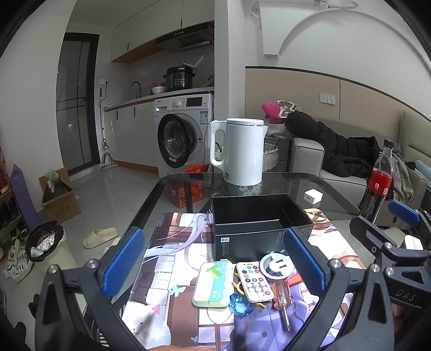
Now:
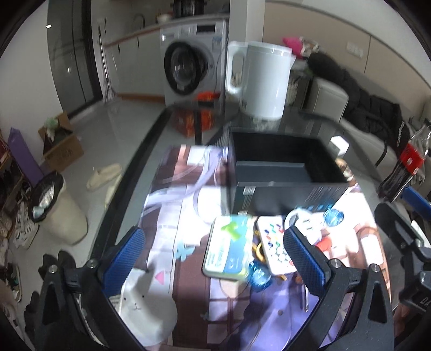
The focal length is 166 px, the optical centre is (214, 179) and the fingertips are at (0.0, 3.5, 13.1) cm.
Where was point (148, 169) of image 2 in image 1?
[145, 232]
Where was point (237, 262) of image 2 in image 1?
[219, 292]
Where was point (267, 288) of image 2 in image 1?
[249, 315]
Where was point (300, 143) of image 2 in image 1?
[271, 202]
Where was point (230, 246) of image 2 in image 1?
[213, 282]
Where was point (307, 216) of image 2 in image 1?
[280, 257]
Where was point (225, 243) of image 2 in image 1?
[209, 280]
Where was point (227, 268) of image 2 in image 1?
[211, 297]
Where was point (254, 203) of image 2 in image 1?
[233, 252]
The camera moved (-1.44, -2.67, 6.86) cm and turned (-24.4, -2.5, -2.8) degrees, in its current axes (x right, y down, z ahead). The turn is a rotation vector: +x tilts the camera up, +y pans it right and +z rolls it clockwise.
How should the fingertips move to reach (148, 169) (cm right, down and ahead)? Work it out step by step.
Match in image 1: (145, 232)
Lens distortion: too large to triangulate
Depth by eye ~ 30.3 cm
Right of the camera ~ -12.8 cm
Down from the camera ~ -2.0 cm
From the fingertips = (right, down, depth) - fingertips = (-12.8, -2.0, 30.3) - (0.0, 3.5, 13.1) = (-12.8, -5.5, 17.2) cm
Between the fingers? no
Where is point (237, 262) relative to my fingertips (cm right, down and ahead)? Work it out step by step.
Match in image 1: (219, 292)
Lens distortion: too large to triangulate
Depth by eye ~ 16.4 cm
Right of the camera ~ 2.5 cm
Down from the camera ~ 9.0 cm
From the fingertips = (right, down, depth) - fingertips = (2.5, 9.0, 16.4) - (0.0, 3.5, 13.1) = (2.5, 5.5, 3.3) cm
Between the fingers? no
